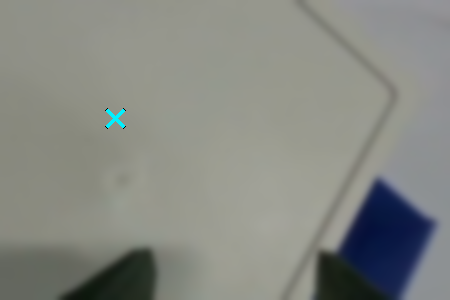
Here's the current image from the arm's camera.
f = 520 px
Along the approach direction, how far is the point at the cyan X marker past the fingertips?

60 mm

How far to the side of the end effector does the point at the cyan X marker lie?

left by 42 mm

